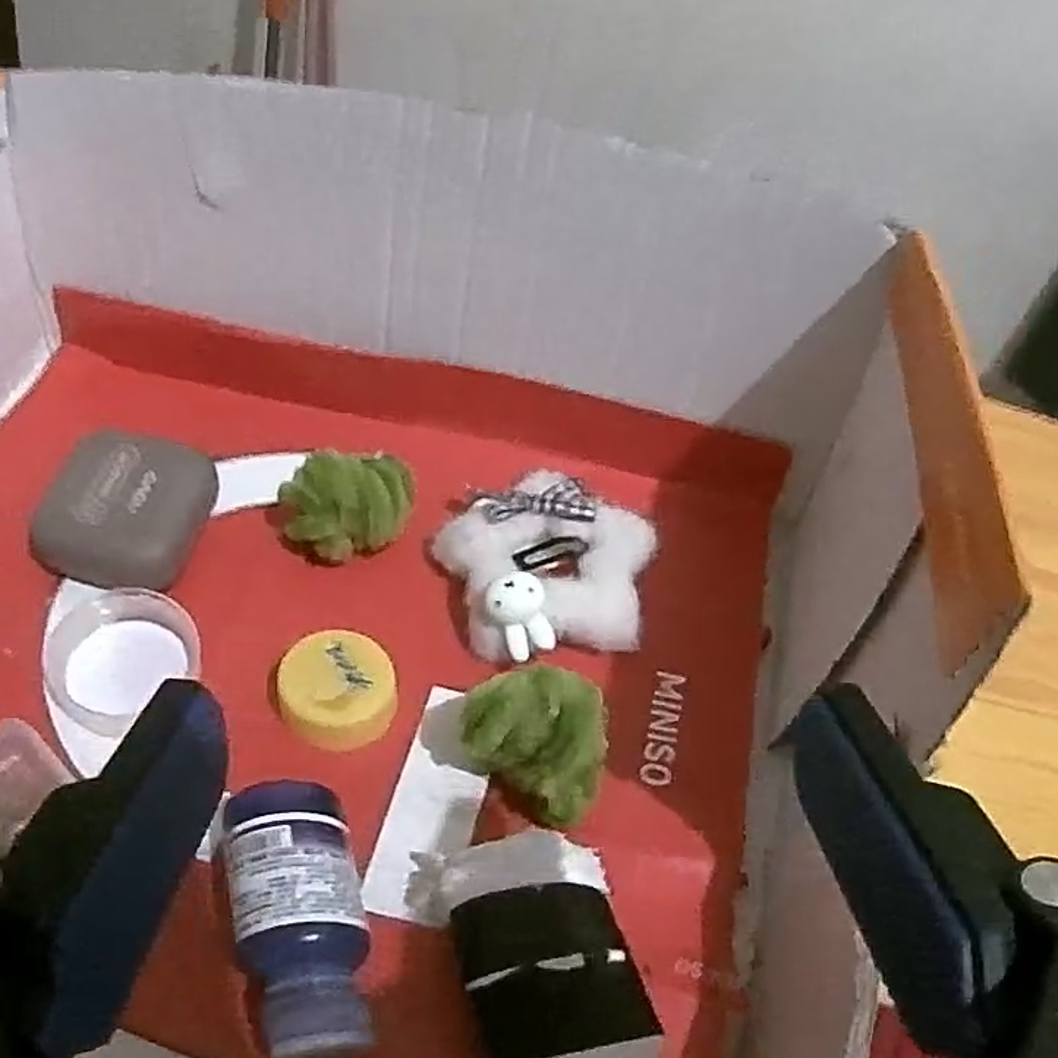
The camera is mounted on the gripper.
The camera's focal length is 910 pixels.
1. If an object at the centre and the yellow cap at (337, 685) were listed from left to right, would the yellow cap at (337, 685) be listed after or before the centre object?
Before.
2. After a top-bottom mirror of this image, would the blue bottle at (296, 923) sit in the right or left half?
Left.
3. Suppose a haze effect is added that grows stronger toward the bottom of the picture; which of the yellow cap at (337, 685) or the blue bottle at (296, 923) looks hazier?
The blue bottle.
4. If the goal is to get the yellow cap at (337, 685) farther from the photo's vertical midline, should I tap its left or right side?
Right.
